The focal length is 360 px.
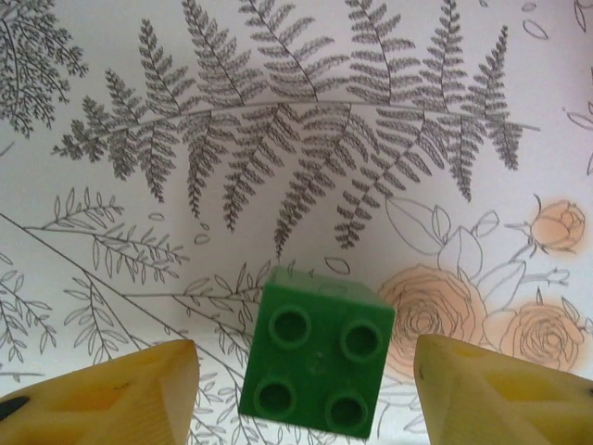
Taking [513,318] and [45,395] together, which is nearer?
[45,395]

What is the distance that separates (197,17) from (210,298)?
0.096 meters

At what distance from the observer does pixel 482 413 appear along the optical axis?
2.37 inches

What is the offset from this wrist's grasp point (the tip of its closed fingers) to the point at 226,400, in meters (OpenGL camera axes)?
(-0.026, -0.026, -0.027)

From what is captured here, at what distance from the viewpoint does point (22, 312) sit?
4.73 inches

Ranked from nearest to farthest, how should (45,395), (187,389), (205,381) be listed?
1. (45,395)
2. (187,389)
3. (205,381)

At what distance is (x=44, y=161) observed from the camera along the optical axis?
121mm

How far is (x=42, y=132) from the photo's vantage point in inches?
4.77

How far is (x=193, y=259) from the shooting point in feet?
0.398

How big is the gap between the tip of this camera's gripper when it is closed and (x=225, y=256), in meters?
0.045

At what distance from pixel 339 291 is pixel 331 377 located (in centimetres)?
2.1

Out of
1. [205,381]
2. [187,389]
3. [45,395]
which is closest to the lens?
[45,395]

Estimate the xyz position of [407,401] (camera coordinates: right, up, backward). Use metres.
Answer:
(0.037, -0.061, -0.122)

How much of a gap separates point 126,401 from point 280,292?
36 mm

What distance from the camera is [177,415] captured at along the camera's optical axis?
0.264 ft

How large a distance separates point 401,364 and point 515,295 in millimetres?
46

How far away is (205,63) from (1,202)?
8.3 centimetres

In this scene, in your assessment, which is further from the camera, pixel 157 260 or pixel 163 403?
pixel 157 260

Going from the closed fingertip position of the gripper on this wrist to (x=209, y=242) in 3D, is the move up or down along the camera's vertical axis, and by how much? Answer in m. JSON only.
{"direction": "up", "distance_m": 0.028}

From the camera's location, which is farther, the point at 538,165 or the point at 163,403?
the point at 538,165

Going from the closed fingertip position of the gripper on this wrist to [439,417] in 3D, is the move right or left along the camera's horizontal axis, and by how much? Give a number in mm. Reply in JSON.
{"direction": "right", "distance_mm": 29}

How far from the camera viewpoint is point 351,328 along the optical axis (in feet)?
0.261

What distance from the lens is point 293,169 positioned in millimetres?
123

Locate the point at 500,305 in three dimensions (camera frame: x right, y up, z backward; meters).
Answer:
(0.069, -0.028, -0.123)

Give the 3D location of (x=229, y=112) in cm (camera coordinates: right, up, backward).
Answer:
(-2.4, 3.8, -12.2)

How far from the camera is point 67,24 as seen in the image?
0.400ft
